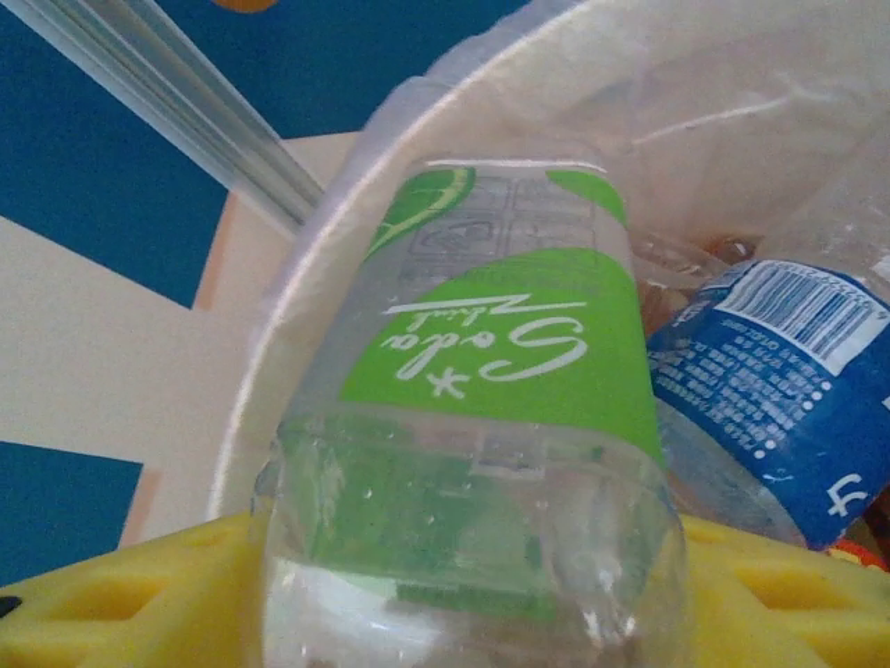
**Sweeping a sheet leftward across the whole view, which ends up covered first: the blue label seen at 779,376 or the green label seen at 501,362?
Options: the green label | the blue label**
the blue label

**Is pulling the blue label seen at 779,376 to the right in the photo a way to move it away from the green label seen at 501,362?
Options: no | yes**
yes

